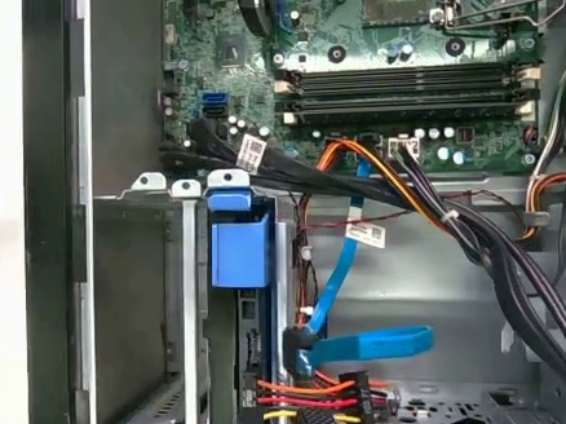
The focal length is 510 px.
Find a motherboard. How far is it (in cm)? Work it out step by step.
Location: (312, 32)
Endpoints: (164, 45), (540, 45)
Span in pixels = 540 − 164 = 376 px
Real span ≈ 24.7 cm
Depth = focal length × real span / span in pixels = 510 × 24.7 / 376 = 33.5 cm
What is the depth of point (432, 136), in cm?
32.1
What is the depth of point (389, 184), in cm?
29.3
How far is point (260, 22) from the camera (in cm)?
30.1
